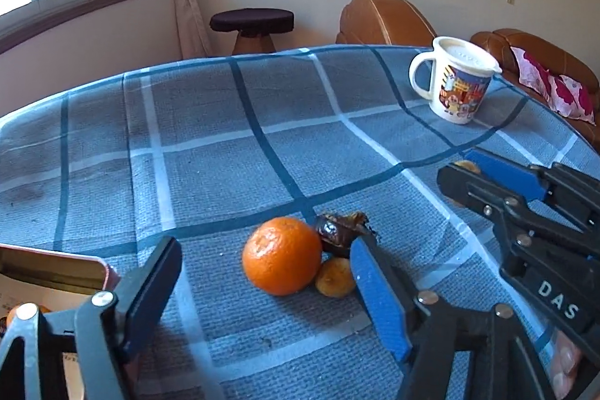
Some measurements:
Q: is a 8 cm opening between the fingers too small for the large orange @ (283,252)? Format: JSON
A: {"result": false}
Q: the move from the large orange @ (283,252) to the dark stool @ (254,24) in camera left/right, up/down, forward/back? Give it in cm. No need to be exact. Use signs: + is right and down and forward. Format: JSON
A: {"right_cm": -8, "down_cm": -98, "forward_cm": 158}
